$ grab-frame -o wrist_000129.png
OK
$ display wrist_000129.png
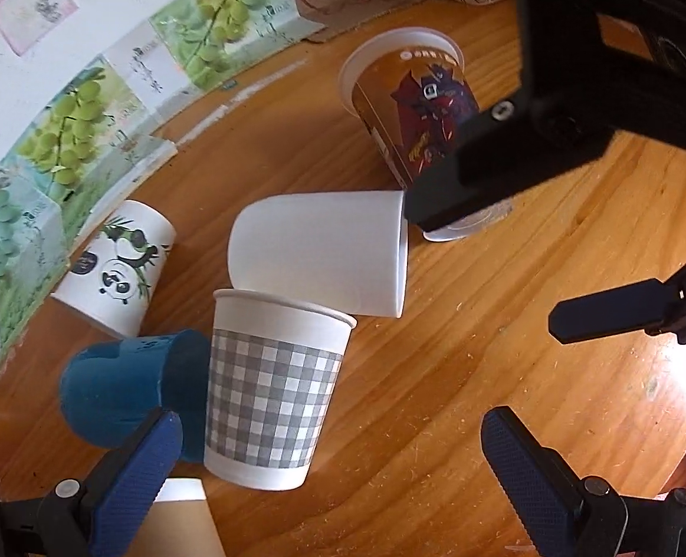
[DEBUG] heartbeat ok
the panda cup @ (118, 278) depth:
7.5 in
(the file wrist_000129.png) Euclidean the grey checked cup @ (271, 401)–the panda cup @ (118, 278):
5.1 in
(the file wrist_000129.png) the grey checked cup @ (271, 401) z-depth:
5.4 in
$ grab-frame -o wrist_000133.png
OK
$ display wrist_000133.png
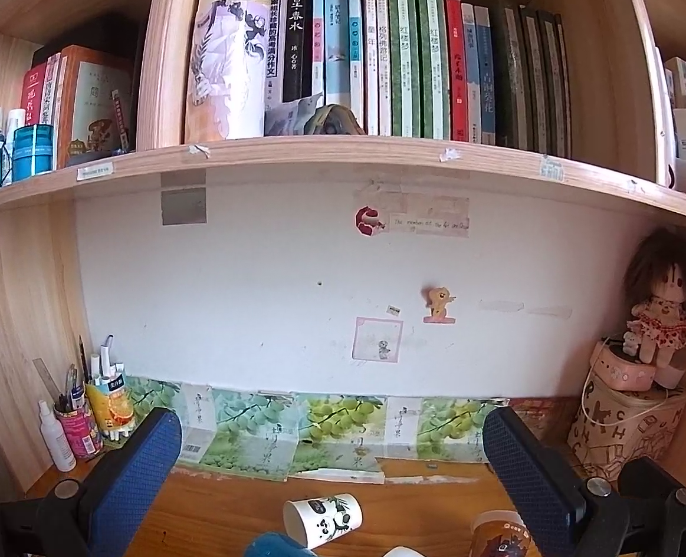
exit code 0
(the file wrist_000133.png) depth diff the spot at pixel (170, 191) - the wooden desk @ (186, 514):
4.7 in
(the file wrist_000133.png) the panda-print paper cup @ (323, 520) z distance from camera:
14.0 in
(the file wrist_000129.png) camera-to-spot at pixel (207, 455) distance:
5.6 in
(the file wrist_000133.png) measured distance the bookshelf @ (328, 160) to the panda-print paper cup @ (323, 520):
15.0 in
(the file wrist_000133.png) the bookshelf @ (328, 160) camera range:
8.2 in
